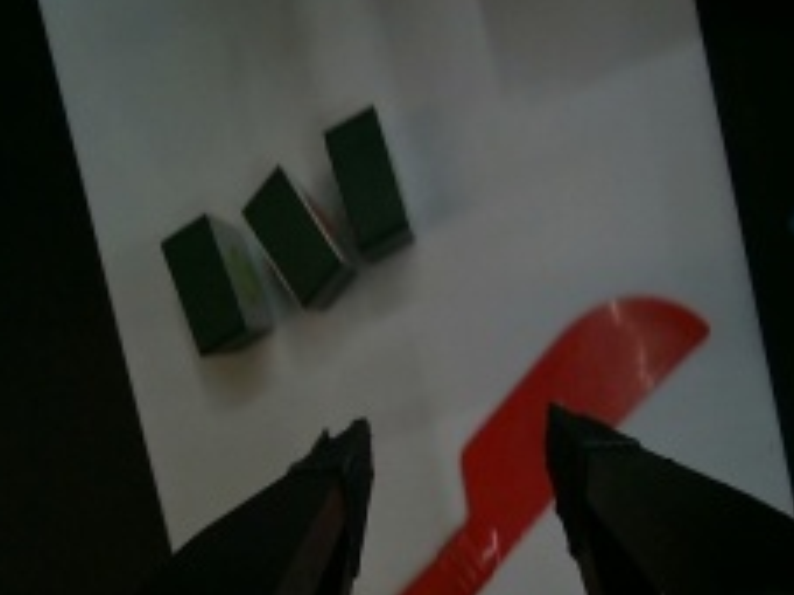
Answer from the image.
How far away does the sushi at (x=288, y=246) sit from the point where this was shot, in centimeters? 20.2 cm.
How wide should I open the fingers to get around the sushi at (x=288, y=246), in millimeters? 21 mm.
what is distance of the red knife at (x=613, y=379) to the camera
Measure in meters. 0.236 m.
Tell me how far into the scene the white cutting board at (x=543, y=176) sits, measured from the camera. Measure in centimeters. 23.4 cm.
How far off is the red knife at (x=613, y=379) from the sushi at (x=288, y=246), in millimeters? 141 mm.
